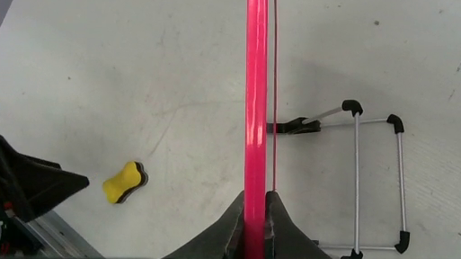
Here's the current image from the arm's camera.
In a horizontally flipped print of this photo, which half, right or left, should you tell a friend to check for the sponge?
Right.
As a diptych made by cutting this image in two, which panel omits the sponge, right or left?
Right.
